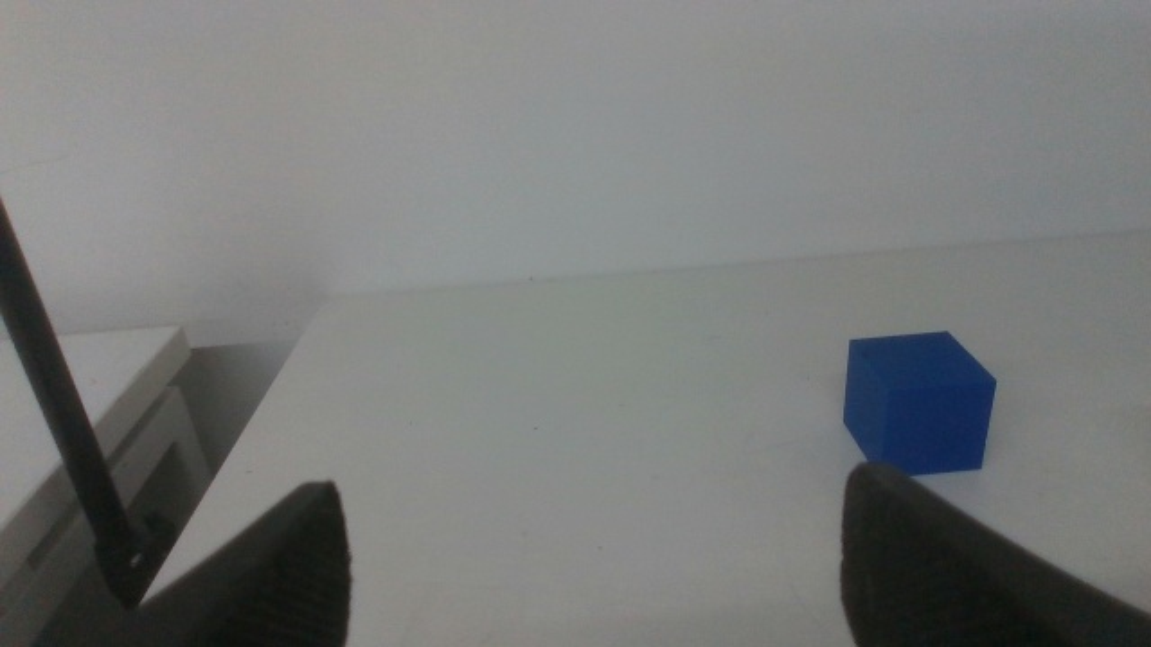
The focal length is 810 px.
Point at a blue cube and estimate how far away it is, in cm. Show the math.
Position in the image: (918, 403)
Edge pixels: (846, 404), (993, 404)
Size in the image = 993 - 846 = 147 px
Physical size ≈ 7.1 cm
Distance from the camera = focal length · physical size / size in the image = 810 · 7.1 / 147 = 39.1 cm
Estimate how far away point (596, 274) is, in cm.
66.3
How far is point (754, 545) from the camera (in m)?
0.36
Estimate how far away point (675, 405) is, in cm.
47.6
